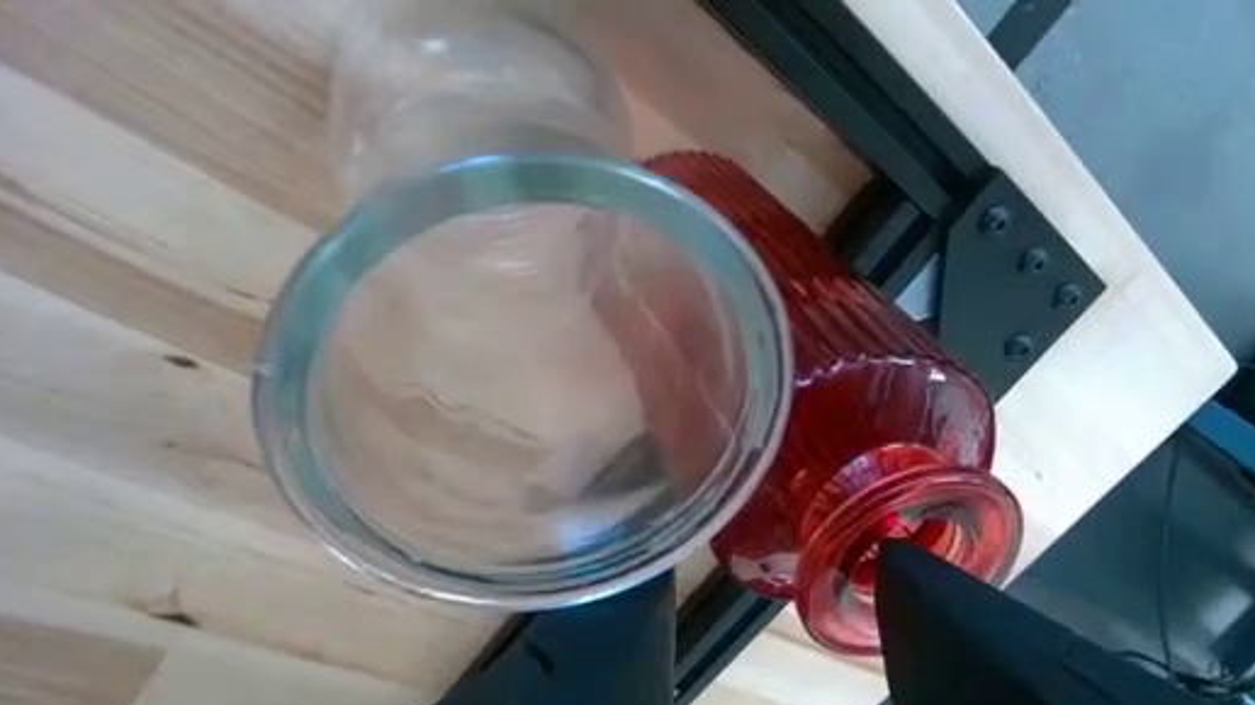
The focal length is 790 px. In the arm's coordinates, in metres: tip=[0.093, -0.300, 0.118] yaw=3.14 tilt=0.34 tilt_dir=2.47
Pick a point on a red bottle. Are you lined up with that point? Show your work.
Red bottle: pixel (879, 475)
Where the gripper would land: (759, 524)
Gap right in the image ≈ 0.017 m
Gap up in the image ≈ 0.007 m
Image right, in the arm's axes = (cos(yaw), sin(yaw)) = (cos(3.14), sin(3.14)) = (-1.000, 0.002)
Image up, in the arm's axes = (-sin(yaw), cos(yaw)) = (-0.002, -1.000)
Move = gap right · image right + gap up · image up = 0.017 · (-1.000, 0.002) + 0.007 · (-0.002, -1.000) = (-0.017, -0.007) m
New position = tip + move = (0.093, -0.300) + (-0.017, -0.007) = (0.076, -0.307) m
Distance to move = √((-0.017)² + (-0.007)²) = 0.018 m
Lined up (within 0.02 m)? 0.018 < 0.02, so yes
